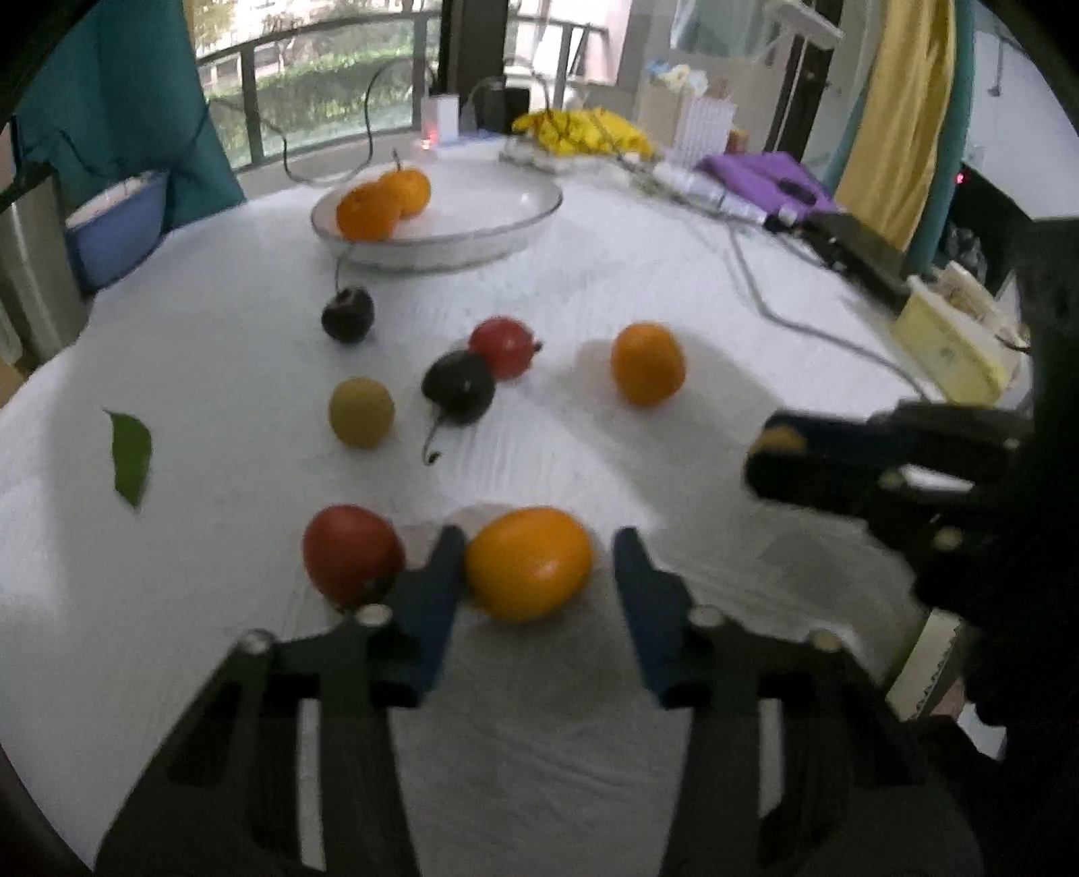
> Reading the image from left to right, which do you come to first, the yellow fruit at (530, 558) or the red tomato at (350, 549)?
the red tomato
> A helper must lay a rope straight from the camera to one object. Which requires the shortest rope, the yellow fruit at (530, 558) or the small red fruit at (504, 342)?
the yellow fruit
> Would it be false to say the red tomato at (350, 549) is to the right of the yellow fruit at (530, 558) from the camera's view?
yes
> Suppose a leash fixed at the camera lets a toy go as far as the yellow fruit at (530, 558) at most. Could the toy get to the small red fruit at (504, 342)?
no
